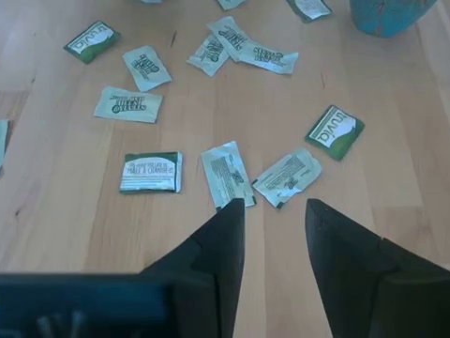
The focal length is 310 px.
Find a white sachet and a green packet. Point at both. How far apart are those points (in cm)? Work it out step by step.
White sachet: pixel (148, 70), depth ≈ 32.2 cm
Green packet: pixel (337, 128), depth ≈ 29.6 cm
Offset across the image ≈ 20.3 cm
Depth offset = 32.2 - 29.6 = 2.6 cm
Straight-line distance = √(offset across the image² + depth offset²) = √(20.3² + 2.6²) = 20.5 cm
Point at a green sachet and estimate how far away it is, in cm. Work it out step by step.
Pixel: (98, 38)
Edges: (75, 56), (110, 28)
Size in pixels = √((110 - 75)² + (56 - 28)²) = 45 px
True size ≈ 5.1 cm
Depth = focal length × true size / size in pixels = 310 × 5.1 / 45 = 35.1 cm
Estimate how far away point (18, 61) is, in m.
0.326
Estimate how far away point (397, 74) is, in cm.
33.1
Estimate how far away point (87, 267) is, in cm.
23.5
